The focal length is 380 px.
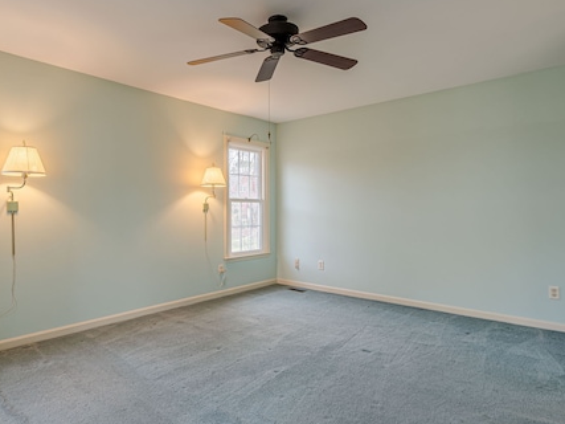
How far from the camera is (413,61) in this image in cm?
355

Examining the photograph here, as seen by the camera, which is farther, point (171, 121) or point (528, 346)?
point (171, 121)

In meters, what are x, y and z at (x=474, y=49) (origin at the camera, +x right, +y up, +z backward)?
(1.59, 1.37, -3.35)

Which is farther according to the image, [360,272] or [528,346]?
[360,272]

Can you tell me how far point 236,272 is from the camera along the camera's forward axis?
516 cm

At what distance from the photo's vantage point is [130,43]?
2.89 metres

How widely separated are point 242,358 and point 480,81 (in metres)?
3.69

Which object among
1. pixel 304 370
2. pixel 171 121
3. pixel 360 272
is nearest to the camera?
pixel 304 370

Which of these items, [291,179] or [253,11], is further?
[291,179]

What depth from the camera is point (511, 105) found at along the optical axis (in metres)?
4.08

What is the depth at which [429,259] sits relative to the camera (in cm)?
459

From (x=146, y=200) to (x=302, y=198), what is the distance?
2.37 meters

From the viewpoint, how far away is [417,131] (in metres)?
4.65

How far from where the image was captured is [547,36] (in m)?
3.17

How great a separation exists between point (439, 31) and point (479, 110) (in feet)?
5.27

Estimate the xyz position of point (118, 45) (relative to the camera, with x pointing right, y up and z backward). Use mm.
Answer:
(-1339, 1350, -2918)

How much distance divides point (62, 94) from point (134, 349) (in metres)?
2.42

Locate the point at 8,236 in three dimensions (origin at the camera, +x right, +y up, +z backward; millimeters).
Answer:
(-2338, -208, -2980)

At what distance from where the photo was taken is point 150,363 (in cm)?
282

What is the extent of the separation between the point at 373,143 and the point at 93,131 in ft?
10.9

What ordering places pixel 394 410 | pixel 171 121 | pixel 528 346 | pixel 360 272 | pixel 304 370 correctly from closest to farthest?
pixel 394 410 < pixel 304 370 < pixel 528 346 < pixel 171 121 < pixel 360 272

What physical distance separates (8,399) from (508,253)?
4.49 meters

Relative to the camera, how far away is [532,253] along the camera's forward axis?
13.1 feet
